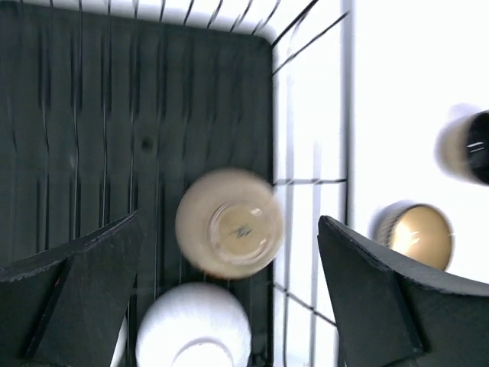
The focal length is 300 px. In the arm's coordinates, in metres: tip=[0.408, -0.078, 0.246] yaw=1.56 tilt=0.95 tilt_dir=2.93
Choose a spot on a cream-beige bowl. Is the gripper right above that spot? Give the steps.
Cream-beige bowl: pixel (228, 221)
Where the gripper would land: (201, 209)
Offset right in the image ≈ 0.023 m
Offset up in the image ≈ -0.011 m
Image right, in the arm's axes = (cos(yaw), sin(yaw)) = (cos(1.56), sin(1.56)) = (0.011, 1.000)
Image up, in the arm's axes = (-sin(yaw), cos(yaw)) = (-1.000, 0.011)
Move = offset right × image right + offset up × image up = 0.023 × (0.011, 1.000) + (-0.011) × (-1.000, 0.011) = (0.011, 0.023) m
Target = tip + move = (0.408, -0.078) + (0.011, 0.023) = (0.419, -0.055) m
Distance to move = √(0.011² + 0.023²) = 0.025 m
Lined up (within 0.02 m)? 0.025 ≥ 0.02, so no
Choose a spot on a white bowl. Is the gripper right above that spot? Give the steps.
White bowl: pixel (195, 325)
Where the gripper would land: (201, 209)
Offset right in the image ≈ -0.002 m
Offset up in the image ≈ -0.105 m
Image right, in the arm's axes = (cos(yaw), sin(yaw)) = (cos(1.56), sin(1.56)) = (0.011, 1.000)
Image up, in the arm's axes = (-sin(yaw), cos(yaw)) = (-1.000, 0.011)
Move = offset right × image right + offset up × image up = -0.002 × (0.011, 1.000) + (-0.105) × (-1.000, 0.011) = (0.105, -0.003) m
Target = tip + move = (0.408, -0.078) + (0.105, -0.003) = (0.513, -0.081) m
Distance to move = √(0.105² + (-0.003)²) = 0.105 m
Lined up (within 0.02 m)? 0.105 ≥ 0.02, so no
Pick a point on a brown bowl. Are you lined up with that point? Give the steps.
Brown bowl: pixel (416, 231)
Where the gripper would land: (201, 209)
Offset right in the image ≈ 0.335 m
Offset up in the image ≈ -0.036 m
Image right, in the arm's axes = (cos(yaw), sin(yaw)) = (cos(1.56), sin(1.56)) = (0.011, 1.000)
Image up, in the arm's axes = (-sin(yaw), cos(yaw)) = (-1.000, 0.011)
Move = offset right × image right + offset up × image up = 0.335 × (0.011, 1.000) + (-0.036) × (-1.000, 0.011) = (0.040, 0.335) m
Target = tip + move = (0.408, -0.078) + (0.040, 0.335) = (0.448, 0.257) m
Distance to move = √(0.040² + 0.335²) = 0.337 m
Lined up (within 0.02 m)? 0.337 ≥ 0.02, so no
